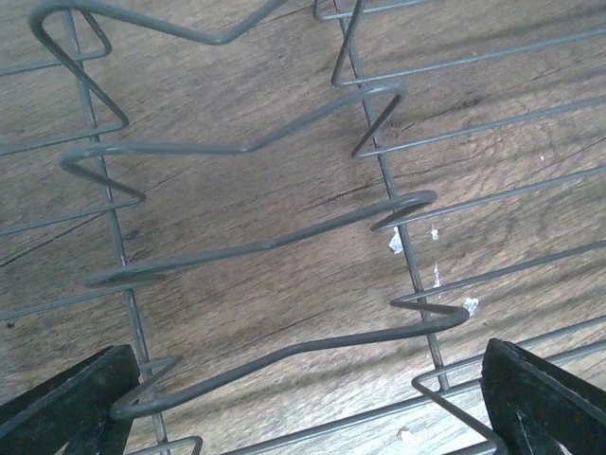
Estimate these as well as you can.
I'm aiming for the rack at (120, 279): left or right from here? Left
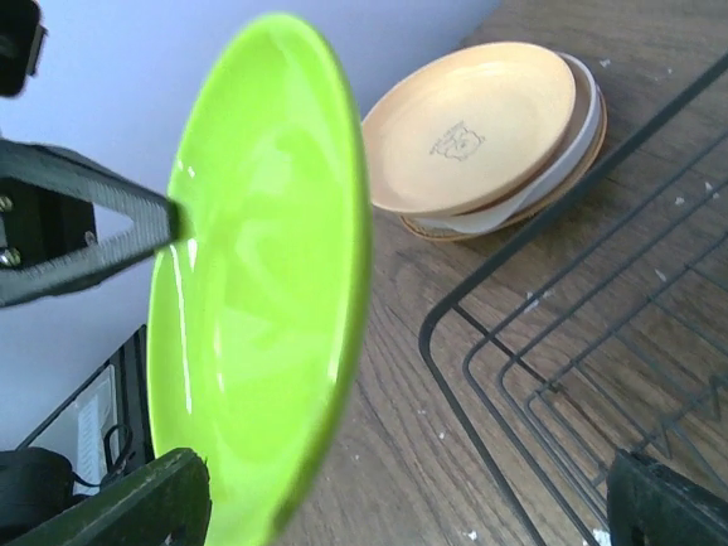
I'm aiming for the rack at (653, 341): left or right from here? Right
